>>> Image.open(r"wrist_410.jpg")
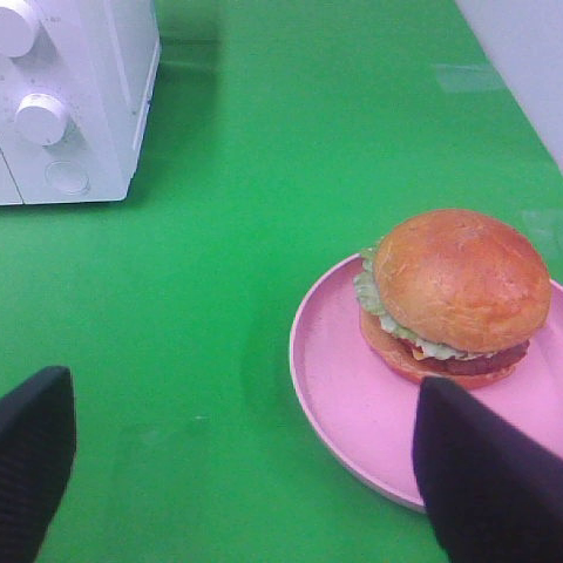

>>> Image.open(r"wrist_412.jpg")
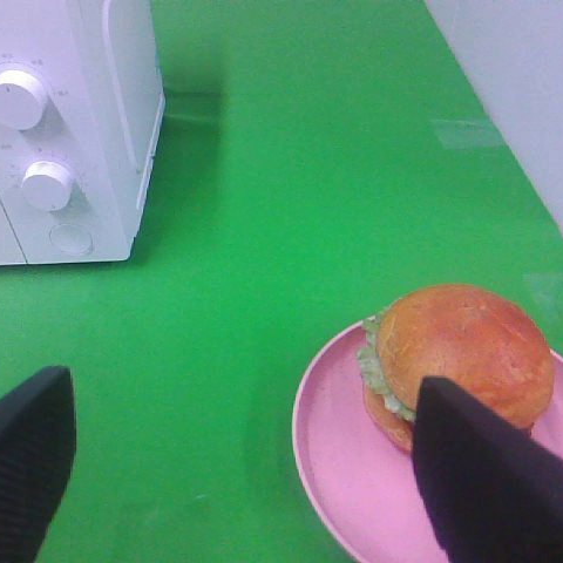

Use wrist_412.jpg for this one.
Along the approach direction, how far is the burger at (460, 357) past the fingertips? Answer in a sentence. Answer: The approach depth from the fingertips to the burger at (460, 357) is about 0.183 m.
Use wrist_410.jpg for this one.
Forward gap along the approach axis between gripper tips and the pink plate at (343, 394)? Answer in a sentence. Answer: Ignoring sideways offset, the pink plate at (343, 394) is ahead of the fingertips along the approach axis by 0.227 m.
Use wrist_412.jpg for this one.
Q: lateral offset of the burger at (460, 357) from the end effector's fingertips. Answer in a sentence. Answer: To be in line with the burger at (460, 357), the fingertips should slide 0.121 m to the right.
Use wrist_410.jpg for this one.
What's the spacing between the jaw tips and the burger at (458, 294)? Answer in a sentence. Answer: The burger at (458, 294) sits 0.234 m from the gripper's fingertips.
